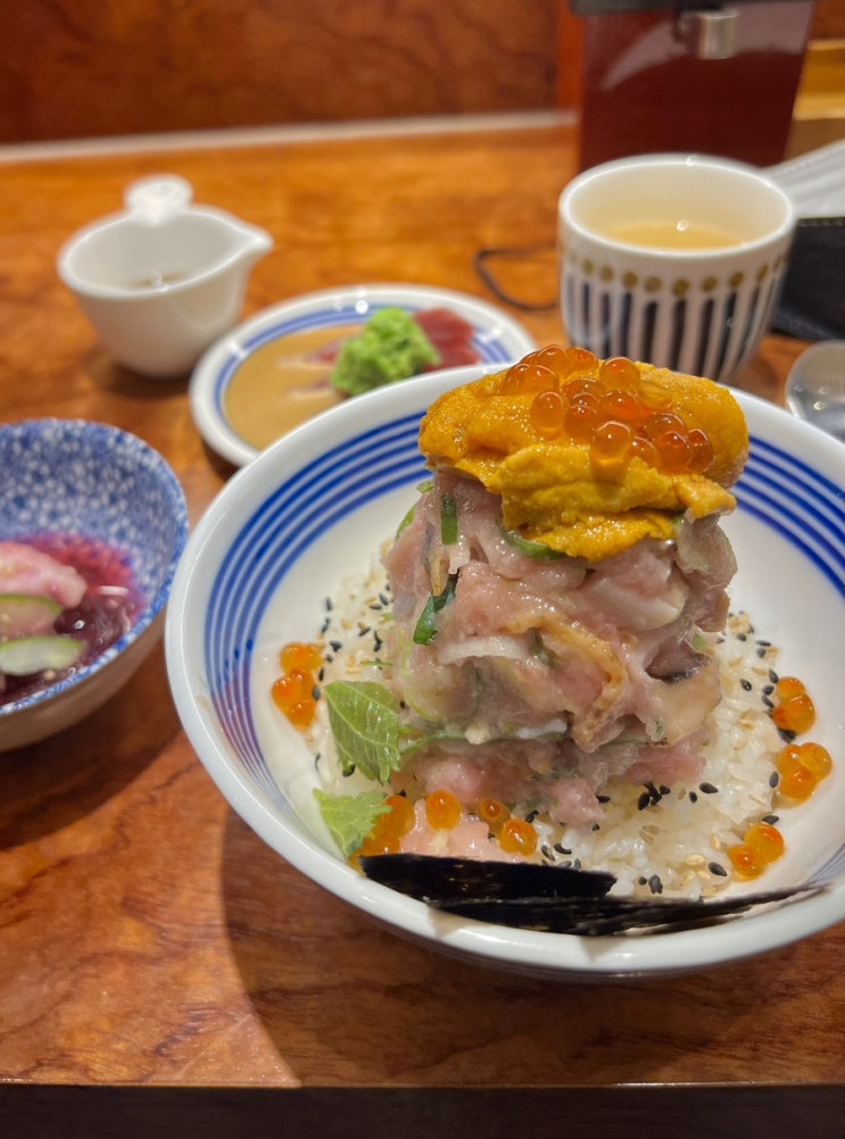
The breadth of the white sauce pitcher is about 6.3 centimetres.
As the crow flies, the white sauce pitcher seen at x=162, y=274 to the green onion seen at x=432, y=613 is 26.1 centimetres.
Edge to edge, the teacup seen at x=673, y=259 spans 6.7 centimetres.
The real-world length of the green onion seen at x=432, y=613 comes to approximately 1.5 centimetres.
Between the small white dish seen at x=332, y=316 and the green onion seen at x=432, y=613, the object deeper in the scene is the small white dish.
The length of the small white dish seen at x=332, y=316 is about 11.2 centimetres.
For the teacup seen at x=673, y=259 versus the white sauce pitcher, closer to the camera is the teacup.
